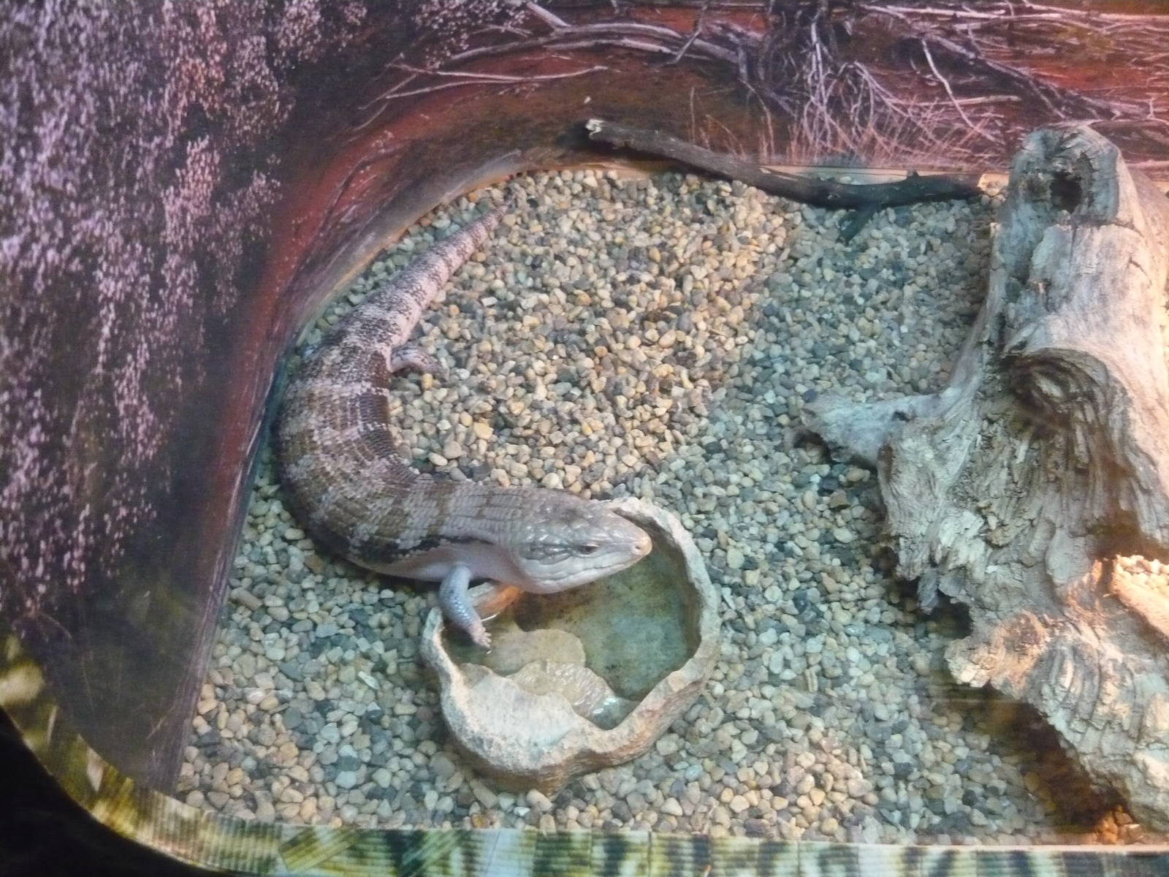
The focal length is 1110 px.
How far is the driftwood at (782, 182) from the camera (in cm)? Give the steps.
Endpoints: (586, 133), (980, 196)
Actual size: about 32.1 cm
Apparent size = sqrt((980 - 586)^2 + (196 - 133)^2) = 399 px
Distance = focal length * actual size / apparent size = 1110 * 32.1 / 399 = 89.3 cm
